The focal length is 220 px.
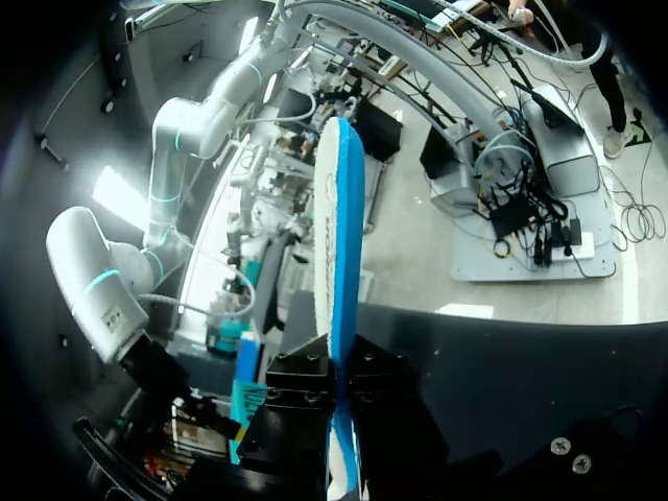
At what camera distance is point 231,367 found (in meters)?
1.588

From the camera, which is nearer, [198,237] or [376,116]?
[376,116]

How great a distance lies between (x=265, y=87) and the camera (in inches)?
172.91

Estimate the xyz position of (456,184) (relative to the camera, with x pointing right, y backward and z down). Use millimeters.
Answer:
(485, -800, -305)

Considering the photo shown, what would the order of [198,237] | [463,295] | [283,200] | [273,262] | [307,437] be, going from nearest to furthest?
[307,437]
[463,295]
[273,262]
[283,200]
[198,237]

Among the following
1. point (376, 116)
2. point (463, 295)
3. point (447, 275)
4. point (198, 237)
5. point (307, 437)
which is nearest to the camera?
point (307, 437)

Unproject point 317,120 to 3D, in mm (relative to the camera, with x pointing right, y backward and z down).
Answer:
(-251, -2064, -1484)

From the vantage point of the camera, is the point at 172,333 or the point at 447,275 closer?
the point at 447,275

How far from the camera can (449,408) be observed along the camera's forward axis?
172 millimetres

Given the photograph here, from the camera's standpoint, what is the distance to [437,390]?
0.195 meters

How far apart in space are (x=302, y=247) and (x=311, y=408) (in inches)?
57.97

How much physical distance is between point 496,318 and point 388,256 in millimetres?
967

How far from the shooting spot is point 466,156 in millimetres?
790

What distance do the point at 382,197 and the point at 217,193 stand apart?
4109 mm

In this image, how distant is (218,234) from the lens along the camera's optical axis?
172.38 inches

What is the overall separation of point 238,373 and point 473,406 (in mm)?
1688

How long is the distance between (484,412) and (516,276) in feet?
2.513

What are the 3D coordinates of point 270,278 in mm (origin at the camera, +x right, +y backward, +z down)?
(-515, -1565, 155)

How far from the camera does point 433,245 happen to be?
1.243 meters

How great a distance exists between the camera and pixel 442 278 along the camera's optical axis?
1109 millimetres

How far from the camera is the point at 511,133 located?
0.522 metres

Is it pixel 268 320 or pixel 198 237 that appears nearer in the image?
pixel 268 320

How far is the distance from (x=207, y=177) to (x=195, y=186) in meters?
0.347
